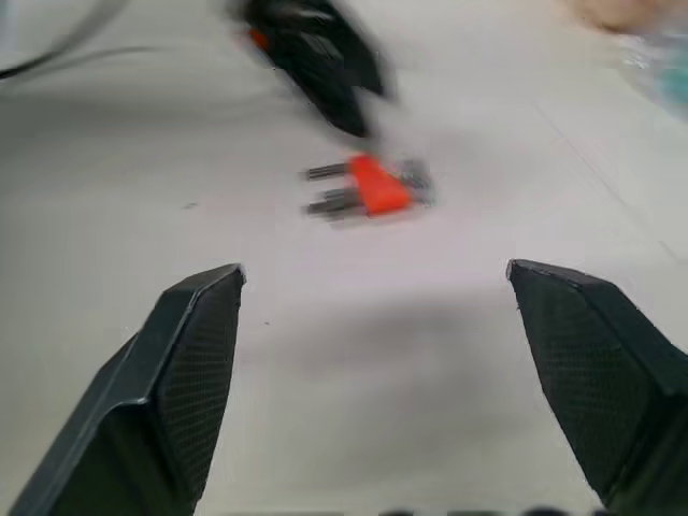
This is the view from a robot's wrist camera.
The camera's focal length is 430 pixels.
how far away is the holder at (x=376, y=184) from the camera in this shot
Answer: 0.245 m.
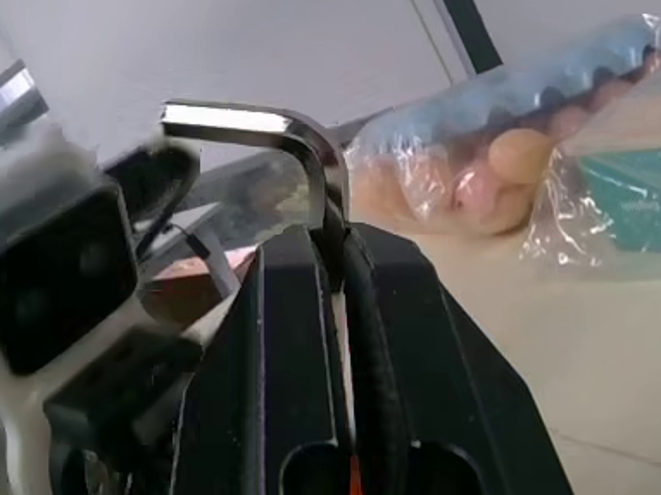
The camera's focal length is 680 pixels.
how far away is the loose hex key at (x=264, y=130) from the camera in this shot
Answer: 0.109 m.
